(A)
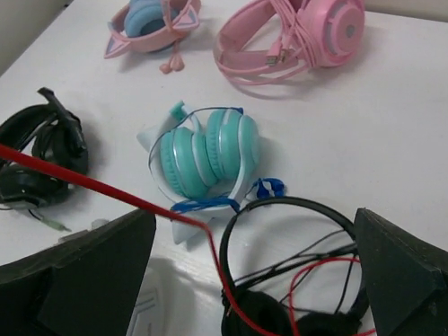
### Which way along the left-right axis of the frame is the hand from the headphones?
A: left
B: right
A: left

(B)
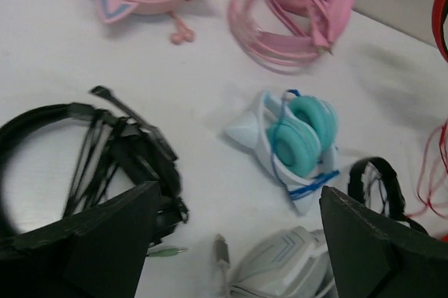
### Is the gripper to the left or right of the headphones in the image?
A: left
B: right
A: left

